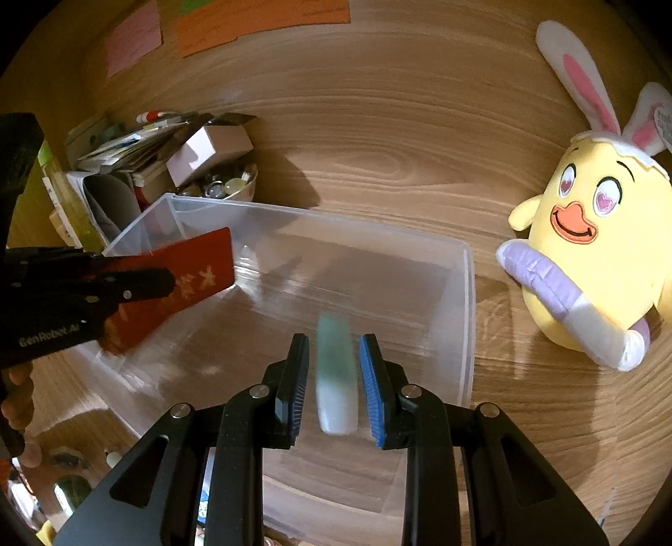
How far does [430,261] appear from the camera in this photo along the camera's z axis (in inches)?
6.18

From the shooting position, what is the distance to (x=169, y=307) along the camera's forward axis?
0.553ft

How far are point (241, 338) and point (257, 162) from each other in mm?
209

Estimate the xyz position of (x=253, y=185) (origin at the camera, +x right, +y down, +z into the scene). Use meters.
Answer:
(-0.083, -0.100, 0.256)

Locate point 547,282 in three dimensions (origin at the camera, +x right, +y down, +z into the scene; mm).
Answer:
(134, 2, 119)

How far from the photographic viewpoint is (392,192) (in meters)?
0.264

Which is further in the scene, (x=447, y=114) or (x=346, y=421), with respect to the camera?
(x=447, y=114)

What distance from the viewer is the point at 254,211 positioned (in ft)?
0.575

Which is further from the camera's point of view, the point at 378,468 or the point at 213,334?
the point at 213,334

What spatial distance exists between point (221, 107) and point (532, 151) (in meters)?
0.338

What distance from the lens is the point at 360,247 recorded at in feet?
0.553

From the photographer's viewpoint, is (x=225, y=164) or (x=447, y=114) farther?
(x=225, y=164)

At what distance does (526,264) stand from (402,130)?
0.537ft

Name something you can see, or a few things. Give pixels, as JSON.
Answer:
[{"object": "pale green tube", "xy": [335, 374]}, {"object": "yellow plush chick", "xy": [588, 252]}]

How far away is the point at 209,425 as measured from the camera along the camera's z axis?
63 mm

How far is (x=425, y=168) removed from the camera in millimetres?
232

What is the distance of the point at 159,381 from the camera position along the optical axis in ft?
0.529

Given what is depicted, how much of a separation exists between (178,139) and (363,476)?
1.048 ft
